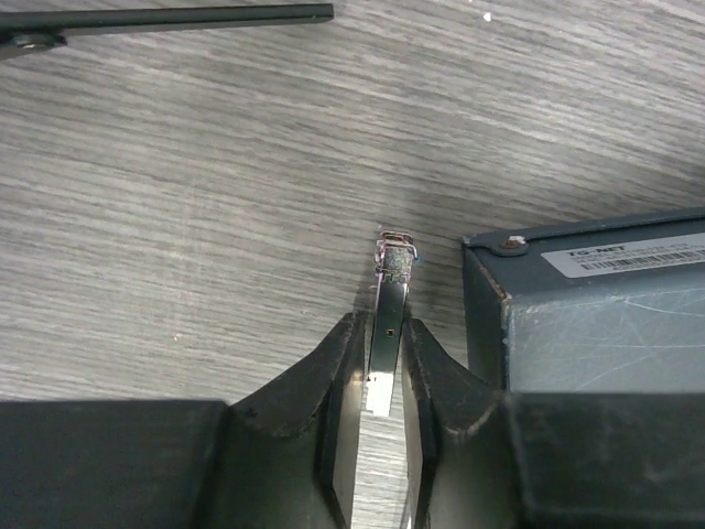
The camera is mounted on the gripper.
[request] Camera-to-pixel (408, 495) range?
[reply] ~16.7 cm
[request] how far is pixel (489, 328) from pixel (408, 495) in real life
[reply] ~8.4 cm
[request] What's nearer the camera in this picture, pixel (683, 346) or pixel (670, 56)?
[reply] pixel (683, 346)
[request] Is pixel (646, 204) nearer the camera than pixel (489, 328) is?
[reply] no
